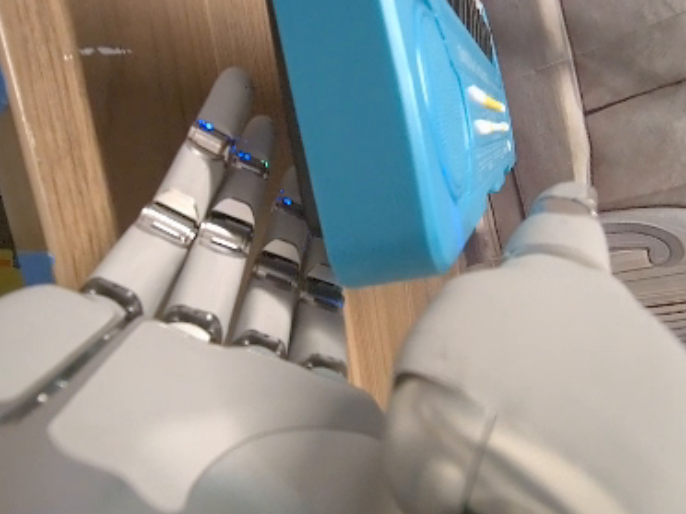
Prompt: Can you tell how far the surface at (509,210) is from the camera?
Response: 0.779 m

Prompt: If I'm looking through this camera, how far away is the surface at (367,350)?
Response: 0.394 m

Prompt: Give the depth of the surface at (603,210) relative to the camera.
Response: 0.718 m

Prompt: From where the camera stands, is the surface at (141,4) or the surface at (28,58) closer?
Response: the surface at (28,58)

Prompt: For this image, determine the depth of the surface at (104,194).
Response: 0.168 m

